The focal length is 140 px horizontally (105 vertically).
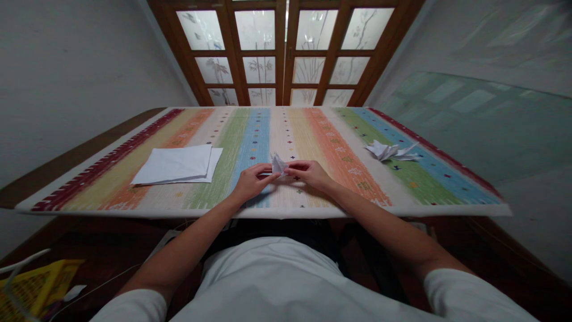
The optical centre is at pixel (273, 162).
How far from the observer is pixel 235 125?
0.714 metres

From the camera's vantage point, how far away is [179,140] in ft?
2.031

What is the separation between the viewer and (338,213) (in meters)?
0.354

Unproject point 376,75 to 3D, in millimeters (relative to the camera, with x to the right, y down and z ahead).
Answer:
(1333, -1493, 1805)

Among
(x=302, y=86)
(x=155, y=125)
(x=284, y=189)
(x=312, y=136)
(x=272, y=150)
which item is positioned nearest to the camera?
(x=284, y=189)

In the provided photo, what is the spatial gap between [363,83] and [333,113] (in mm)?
1737

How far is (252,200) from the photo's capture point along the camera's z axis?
14.93 inches

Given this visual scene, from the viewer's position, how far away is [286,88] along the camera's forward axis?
6.695ft

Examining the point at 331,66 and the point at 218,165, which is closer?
the point at 218,165

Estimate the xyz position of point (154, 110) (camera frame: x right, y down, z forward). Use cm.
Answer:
(-77.1, -43.7, 89.6)

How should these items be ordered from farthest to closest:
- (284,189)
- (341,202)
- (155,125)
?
(155,125) > (284,189) > (341,202)

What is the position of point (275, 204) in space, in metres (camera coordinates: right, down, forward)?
(0.003, 0.151, 0.368)

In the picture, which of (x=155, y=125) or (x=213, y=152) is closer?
(x=213, y=152)

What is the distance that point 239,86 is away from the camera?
2.001m

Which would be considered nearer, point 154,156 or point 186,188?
point 186,188

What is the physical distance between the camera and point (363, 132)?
65.5 cm

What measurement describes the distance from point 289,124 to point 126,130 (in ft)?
2.743

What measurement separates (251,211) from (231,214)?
0.052m

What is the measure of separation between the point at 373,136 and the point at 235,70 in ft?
6.937

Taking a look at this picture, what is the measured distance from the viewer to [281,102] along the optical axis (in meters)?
2.246

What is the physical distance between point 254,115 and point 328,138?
459 millimetres

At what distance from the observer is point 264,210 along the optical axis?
14.19 inches

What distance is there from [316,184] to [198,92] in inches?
99.70
